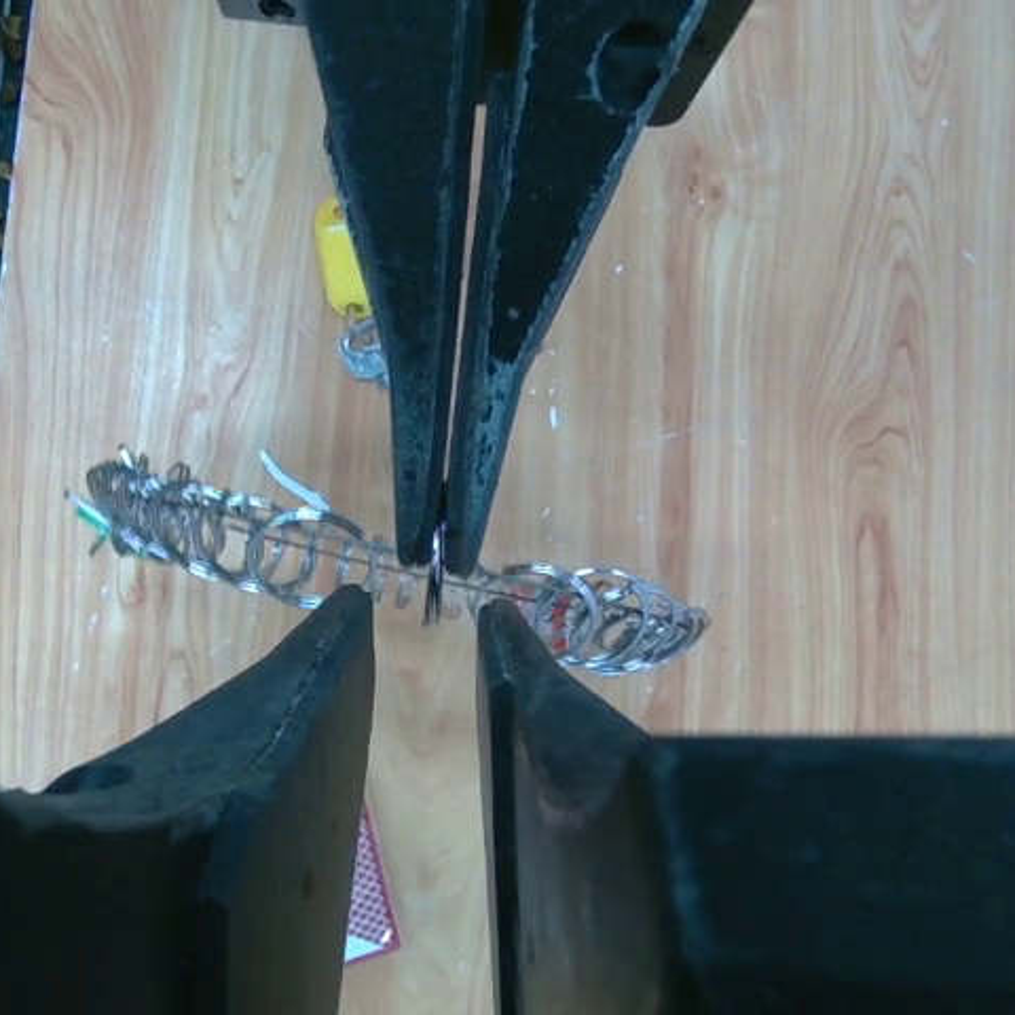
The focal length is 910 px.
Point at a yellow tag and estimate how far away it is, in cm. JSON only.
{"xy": [339, 297], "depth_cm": 34.9}
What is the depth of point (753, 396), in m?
0.387
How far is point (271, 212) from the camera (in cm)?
34.9
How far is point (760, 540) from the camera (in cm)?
38.2
